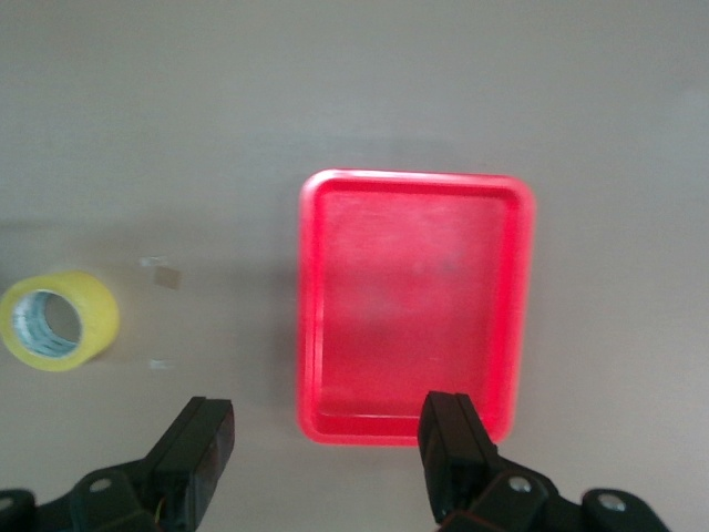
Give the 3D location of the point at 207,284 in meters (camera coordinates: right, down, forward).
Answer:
(-0.182, 0.020, 0.521)

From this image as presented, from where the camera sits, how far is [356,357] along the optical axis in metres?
0.539

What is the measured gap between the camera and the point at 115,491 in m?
0.128

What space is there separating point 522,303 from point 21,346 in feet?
1.876

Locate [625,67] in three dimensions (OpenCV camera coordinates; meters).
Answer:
(0.309, -0.231, 0.489)

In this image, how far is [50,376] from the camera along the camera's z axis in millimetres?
536

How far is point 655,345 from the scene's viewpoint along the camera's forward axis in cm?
54.5

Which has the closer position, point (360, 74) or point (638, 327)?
point (360, 74)

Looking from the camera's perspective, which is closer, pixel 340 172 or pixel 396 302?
pixel 340 172

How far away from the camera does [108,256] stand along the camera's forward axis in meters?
0.513

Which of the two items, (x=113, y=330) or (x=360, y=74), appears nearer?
(x=360, y=74)

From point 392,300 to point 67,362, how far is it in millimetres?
379

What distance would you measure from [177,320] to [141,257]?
8.8cm

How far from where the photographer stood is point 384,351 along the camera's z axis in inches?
21.20

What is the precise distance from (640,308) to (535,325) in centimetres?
13.6

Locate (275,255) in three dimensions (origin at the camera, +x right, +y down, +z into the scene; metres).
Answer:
(-0.099, -0.015, 0.517)

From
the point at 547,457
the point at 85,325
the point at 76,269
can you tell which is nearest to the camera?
the point at 85,325

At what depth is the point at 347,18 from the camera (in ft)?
1.559

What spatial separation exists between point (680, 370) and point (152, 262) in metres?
0.683

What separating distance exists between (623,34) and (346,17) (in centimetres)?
31.6

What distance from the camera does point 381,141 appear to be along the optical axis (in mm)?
497

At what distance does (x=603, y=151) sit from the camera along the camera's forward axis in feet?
1.654

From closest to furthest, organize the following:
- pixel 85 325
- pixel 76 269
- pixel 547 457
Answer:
pixel 85 325
pixel 76 269
pixel 547 457
